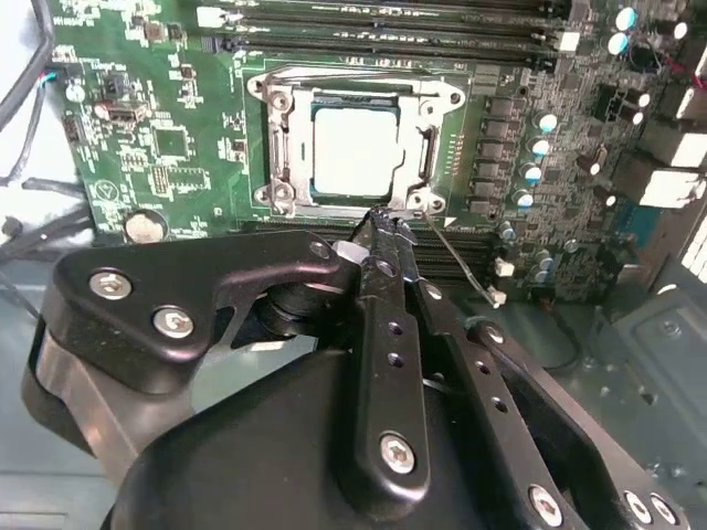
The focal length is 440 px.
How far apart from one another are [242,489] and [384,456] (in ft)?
0.06

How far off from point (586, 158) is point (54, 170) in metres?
0.29

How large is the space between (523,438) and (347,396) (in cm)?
3.2

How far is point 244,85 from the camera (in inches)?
8.10

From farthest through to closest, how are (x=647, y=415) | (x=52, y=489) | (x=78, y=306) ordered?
(x=647, y=415) > (x=52, y=489) > (x=78, y=306)

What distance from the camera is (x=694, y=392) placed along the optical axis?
0.578 feet

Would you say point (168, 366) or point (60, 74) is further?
point (60, 74)

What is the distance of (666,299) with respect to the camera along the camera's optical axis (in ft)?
0.69

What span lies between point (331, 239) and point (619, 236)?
16.3cm

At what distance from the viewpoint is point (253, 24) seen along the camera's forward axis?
190 millimetres

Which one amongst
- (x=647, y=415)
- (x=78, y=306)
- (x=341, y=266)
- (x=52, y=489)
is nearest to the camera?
(x=78, y=306)

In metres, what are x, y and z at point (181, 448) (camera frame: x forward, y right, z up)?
(0.056, -0.022, -0.024)

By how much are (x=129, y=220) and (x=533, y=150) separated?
213 mm

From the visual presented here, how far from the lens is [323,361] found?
3.25 inches

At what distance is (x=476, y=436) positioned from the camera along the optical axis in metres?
0.07

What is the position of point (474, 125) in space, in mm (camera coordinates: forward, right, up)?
(215, 60, 68)

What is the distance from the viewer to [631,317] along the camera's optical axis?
216 mm

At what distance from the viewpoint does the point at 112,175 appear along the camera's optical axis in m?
0.23

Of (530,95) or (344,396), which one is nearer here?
(344,396)

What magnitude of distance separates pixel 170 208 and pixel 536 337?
0.712 ft

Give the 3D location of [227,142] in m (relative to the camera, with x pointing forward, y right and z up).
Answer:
(0.221, -0.063, 0.061)

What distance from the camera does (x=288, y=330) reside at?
4.23 inches

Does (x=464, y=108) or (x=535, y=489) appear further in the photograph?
(x=464, y=108)
